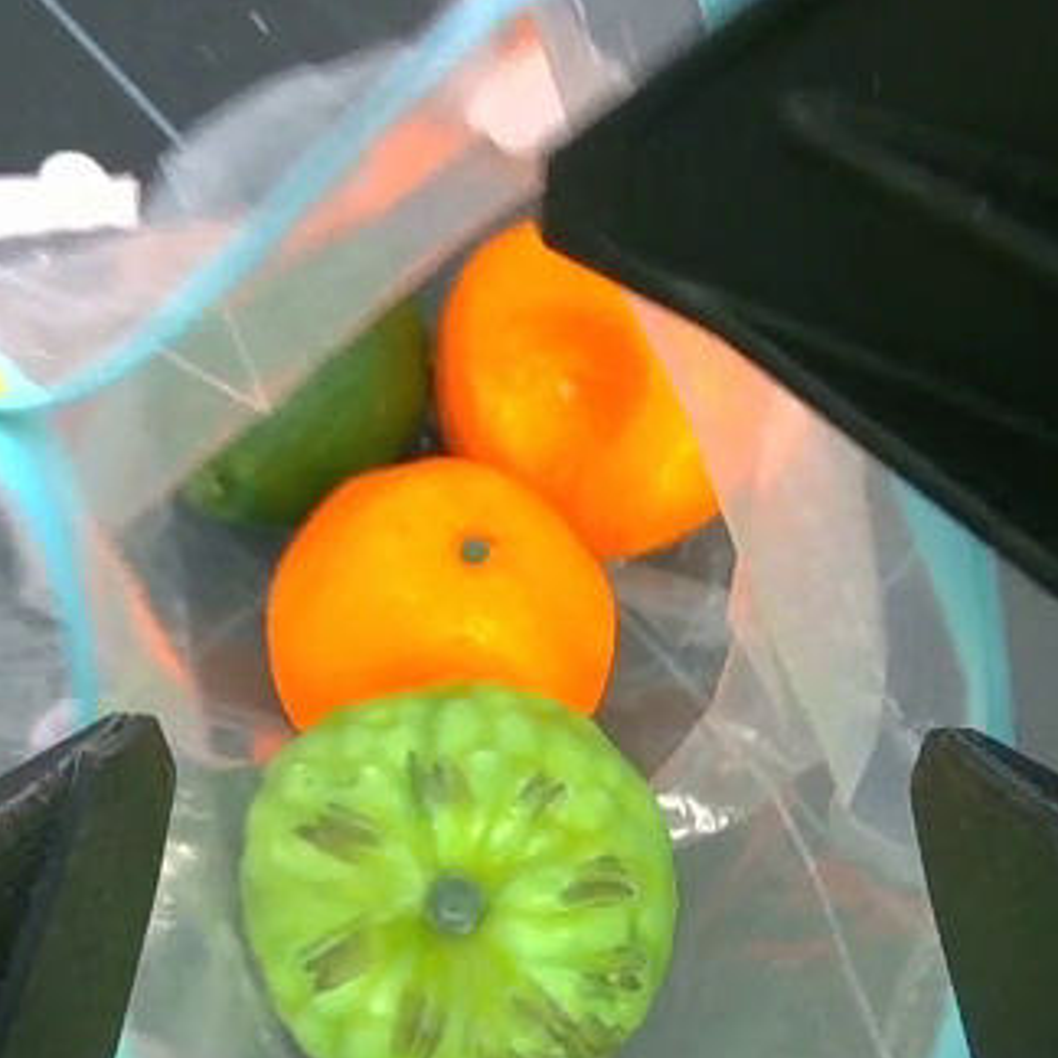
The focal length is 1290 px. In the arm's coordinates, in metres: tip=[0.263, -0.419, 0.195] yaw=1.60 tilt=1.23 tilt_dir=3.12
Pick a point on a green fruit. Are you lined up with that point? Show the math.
Green fruit: pixel (455, 853)
Going straight down, the gripper lands at: (480, 863)
Offset right in the picture: about -0.005 m
Offset up in the picture: about 0.001 m
Picture right, in the arm's axes = (cos(yaw), sin(yaw)) = (cos(1.60), sin(1.60)) = (-0.029, 1.000)
Picture up, in the arm's axes = (-sin(yaw), cos(yaw)) = (-1.000, -0.029)
Move = offset right * picture right + offset up * picture up = -0.005 * (-0.029, 1.000) + 0.001 * (-1.000, -0.029) = (-0.001, -0.005) m
Target = tip + move = (0.263, -0.419) + (-0.001, -0.005) = (0.262, -0.424) m
Length of the move = sqrt((-0.001)^2 + (-0.005)^2) = 0.005 m
Lined up (within 0.02 m)? 0.005 < 0.02, so yes
